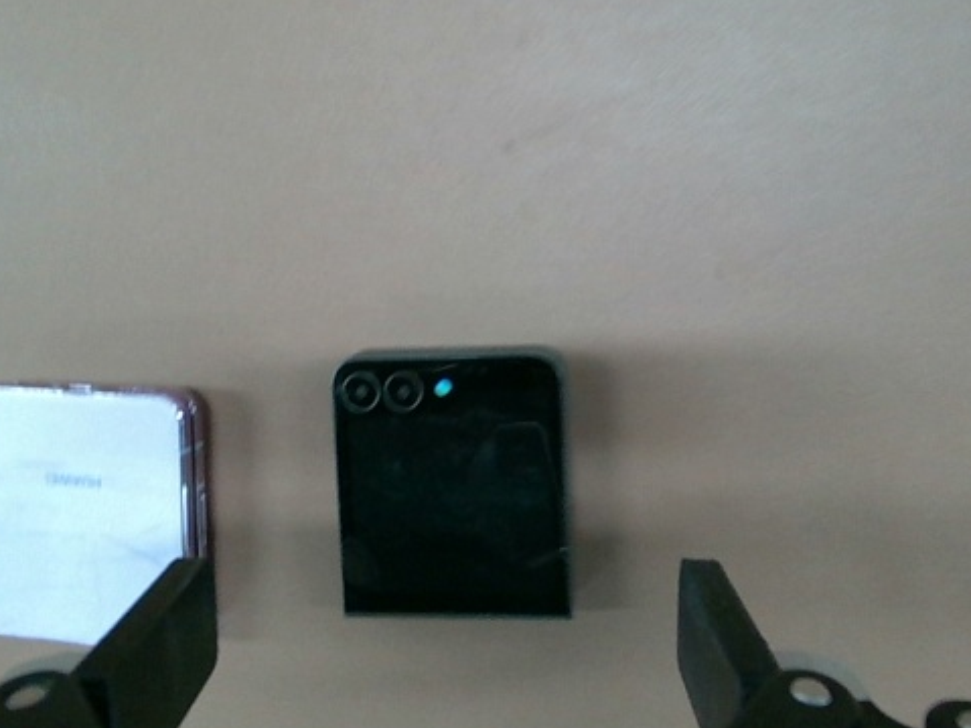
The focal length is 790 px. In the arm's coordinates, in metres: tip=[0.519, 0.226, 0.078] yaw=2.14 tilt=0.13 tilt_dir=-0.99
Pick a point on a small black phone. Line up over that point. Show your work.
Small black phone: at (453, 434)
Spot straight below the gripper: (494, 466)
Error right in the picture ≈ -0.012 m
Error up in the picture ≈ 0.009 m
Picture right, in the arm's axes = (cos(yaw), sin(yaw)) = (cos(2.14), sin(2.14)) = (-0.539, 0.842)
Picture up, in the arm's axes = (-sin(yaw), cos(yaw)) = (-0.842, -0.539)
Move = error right · picture right + error up · picture up = -0.012 · (-0.539, 0.842) + 0.009 · (-0.842, -0.539) = (-0.001, -0.015) m
Target = tip + move = (0.519, 0.226) + (-0.001, -0.015) = (0.518, 0.211) m
Distance to move = √((-0.001)² + (-0.015)²) = 0.015 m
Lined up to begin with (within 0.02 m)? 0.015 < 0.02, so yes
